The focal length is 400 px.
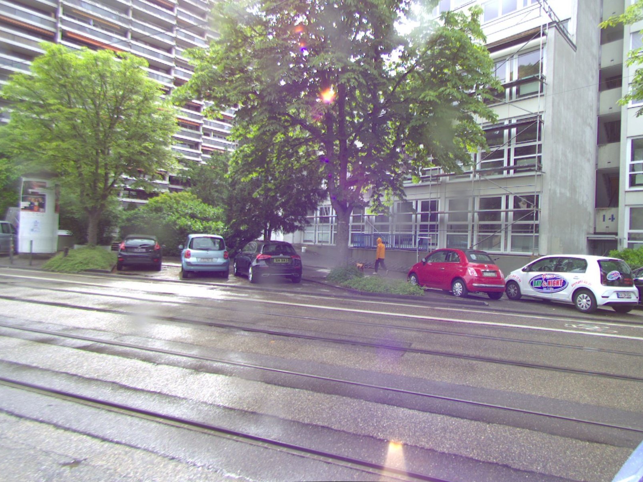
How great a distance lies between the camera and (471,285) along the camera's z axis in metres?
11.3

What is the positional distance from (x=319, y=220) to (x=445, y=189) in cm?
1303

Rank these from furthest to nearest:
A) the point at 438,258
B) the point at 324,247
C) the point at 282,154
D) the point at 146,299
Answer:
the point at 324,247 → the point at 282,154 → the point at 438,258 → the point at 146,299

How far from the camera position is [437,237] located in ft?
74.1

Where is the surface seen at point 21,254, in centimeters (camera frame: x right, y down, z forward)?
(-1462, 62, 2021)

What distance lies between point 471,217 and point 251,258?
12.9m

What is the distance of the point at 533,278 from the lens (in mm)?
11541

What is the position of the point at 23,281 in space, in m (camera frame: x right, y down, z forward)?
(-8.45, 1.10, 11.77)

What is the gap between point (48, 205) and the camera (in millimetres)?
20559

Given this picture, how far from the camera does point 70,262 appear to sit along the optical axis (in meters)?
16.3

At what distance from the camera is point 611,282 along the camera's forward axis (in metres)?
9.75

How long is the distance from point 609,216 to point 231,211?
853 inches

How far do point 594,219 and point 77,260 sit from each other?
1045 inches

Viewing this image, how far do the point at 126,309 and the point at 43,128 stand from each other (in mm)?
16309

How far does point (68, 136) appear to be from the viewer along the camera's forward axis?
20.9m

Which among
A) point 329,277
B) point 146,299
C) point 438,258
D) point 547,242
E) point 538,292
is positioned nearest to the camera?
point 146,299

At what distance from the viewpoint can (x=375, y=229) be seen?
24795 millimetres

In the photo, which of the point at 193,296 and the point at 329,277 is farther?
the point at 329,277

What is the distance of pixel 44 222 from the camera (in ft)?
67.1

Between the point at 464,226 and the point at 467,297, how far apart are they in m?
12.7

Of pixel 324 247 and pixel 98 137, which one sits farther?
pixel 324 247

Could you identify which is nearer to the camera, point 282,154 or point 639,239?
point 282,154

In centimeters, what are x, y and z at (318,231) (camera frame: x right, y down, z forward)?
(-22, -67, 3041)
